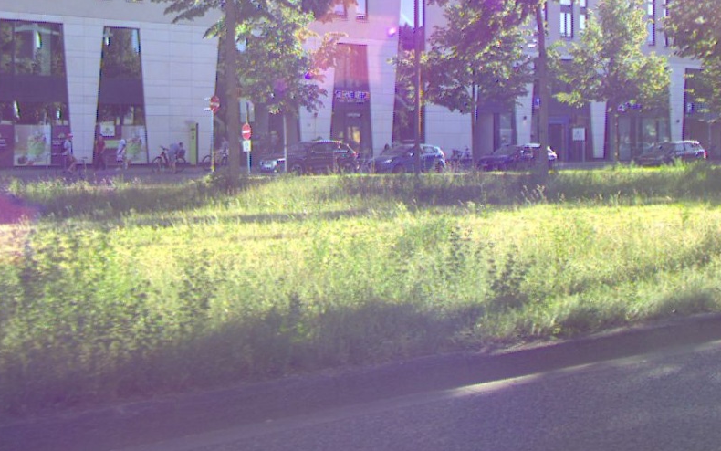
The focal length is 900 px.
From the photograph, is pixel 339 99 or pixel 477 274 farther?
pixel 339 99

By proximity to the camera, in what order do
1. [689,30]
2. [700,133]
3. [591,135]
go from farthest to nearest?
[700,133] → [591,135] → [689,30]

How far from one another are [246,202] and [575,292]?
33.3ft

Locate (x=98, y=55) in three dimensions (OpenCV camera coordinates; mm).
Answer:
(-13003, -8053, 42785)

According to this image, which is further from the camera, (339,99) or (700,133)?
(700,133)

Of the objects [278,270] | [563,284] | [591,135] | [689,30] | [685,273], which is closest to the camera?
[278,270]

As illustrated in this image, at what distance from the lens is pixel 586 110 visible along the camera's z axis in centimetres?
6717

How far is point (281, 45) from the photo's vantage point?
33095 mm

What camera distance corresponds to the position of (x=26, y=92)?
40435mm

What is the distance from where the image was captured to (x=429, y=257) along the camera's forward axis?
848cm

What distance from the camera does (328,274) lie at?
7.24 m

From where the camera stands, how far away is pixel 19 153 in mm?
40852

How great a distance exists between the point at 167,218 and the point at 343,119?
4146 cm

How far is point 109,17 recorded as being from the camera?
141ft

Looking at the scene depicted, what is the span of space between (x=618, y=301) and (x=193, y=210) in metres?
8.54

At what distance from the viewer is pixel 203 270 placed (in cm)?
696

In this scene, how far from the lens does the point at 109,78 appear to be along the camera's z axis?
43.3 meters

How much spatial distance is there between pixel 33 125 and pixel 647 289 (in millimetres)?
38305

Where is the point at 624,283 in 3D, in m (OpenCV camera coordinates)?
(1.90, 0.38, 7.11)

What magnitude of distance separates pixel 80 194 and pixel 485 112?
48227 millimetres

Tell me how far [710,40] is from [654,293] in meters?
26.5

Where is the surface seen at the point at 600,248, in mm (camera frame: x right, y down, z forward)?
(2290, 187, 9366)
